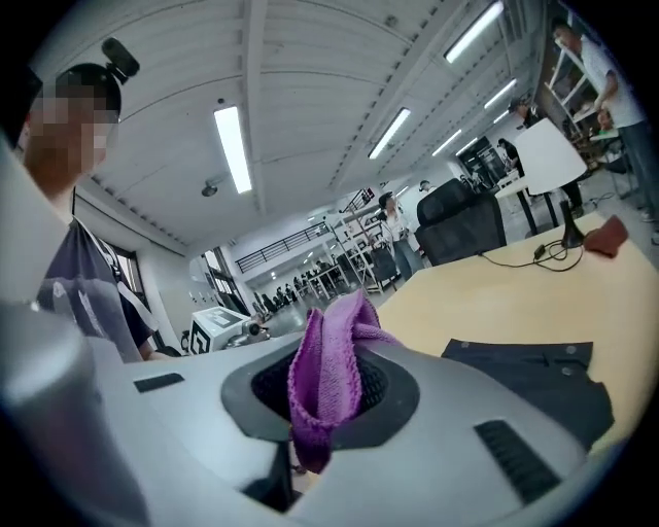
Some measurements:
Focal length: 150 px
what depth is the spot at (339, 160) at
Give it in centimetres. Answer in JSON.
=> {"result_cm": 298.6}
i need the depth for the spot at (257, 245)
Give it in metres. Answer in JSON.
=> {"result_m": 4.001}
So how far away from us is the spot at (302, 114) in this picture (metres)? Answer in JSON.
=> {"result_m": 1.608}
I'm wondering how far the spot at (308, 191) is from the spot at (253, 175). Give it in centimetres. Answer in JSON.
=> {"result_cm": 177.3}
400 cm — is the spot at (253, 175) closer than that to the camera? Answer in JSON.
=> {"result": true}
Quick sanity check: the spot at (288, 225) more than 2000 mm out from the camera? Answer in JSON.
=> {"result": true}
